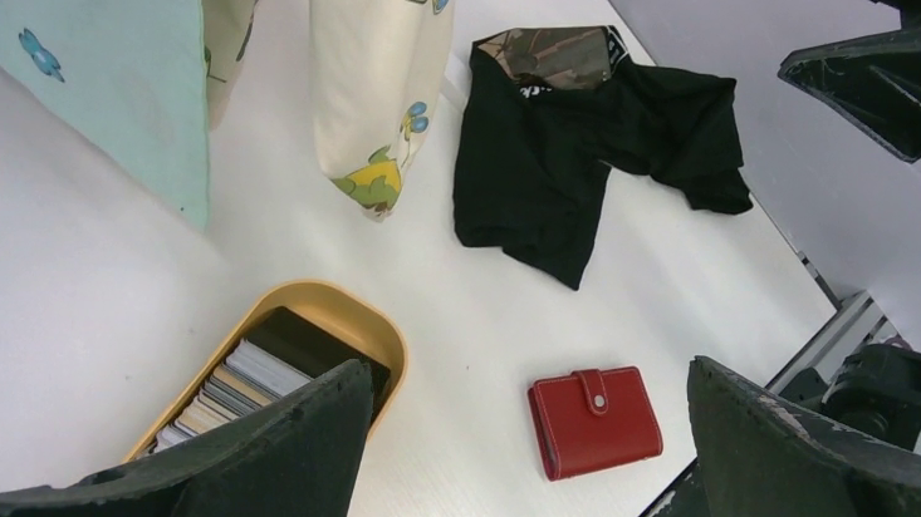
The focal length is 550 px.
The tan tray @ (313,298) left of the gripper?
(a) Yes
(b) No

a

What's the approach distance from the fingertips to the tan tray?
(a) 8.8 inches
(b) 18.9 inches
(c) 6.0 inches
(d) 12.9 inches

c

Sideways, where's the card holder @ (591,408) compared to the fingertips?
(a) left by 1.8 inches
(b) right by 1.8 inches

b

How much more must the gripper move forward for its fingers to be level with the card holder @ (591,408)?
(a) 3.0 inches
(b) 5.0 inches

b

